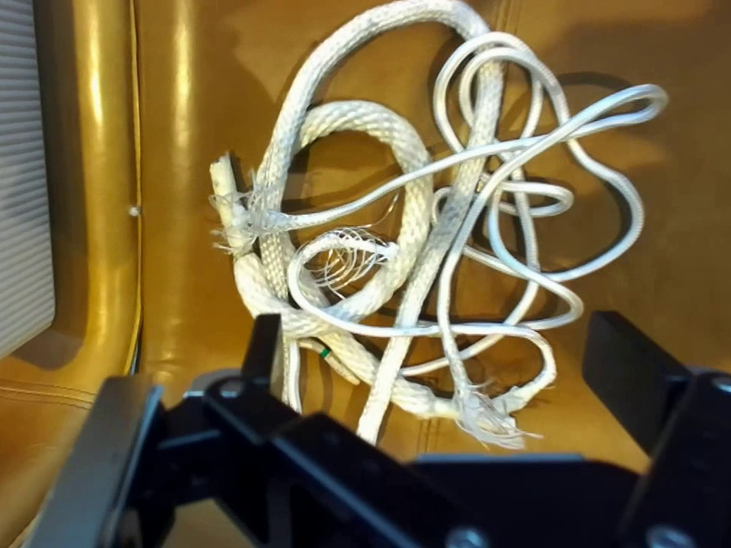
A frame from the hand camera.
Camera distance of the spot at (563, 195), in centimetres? The z-distance from the camera to the spot at (563, 195) is 33.7 cm.
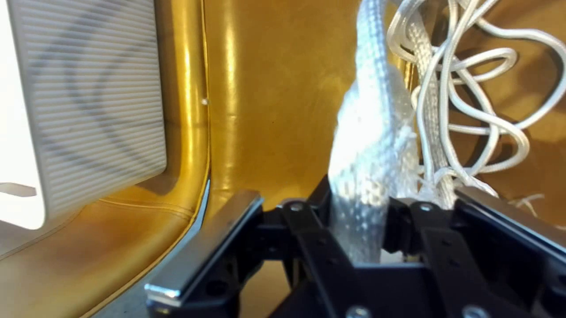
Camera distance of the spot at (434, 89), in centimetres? The z-distance from the camera to the spot at (434, 89) is 28.9 cm.
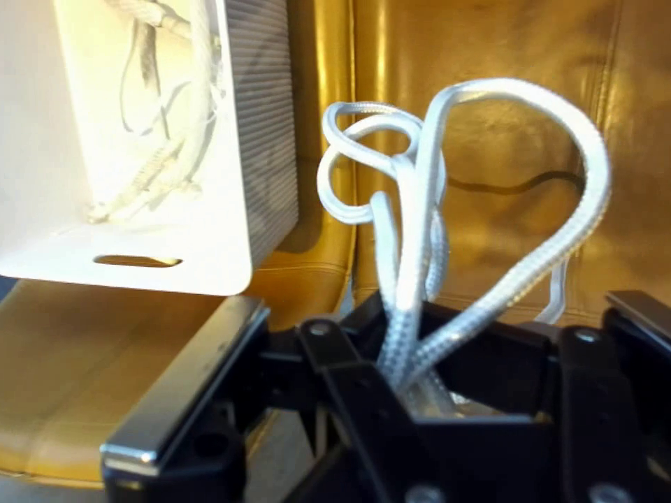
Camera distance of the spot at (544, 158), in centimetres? The z-distance from the camera to the spot at (544, 158) is 48.8 cm.
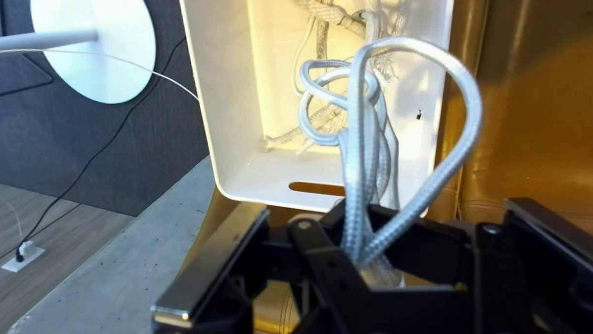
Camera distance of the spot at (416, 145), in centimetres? The z-distance from the camera to the spot at (416, 145) is 55.6 cm.
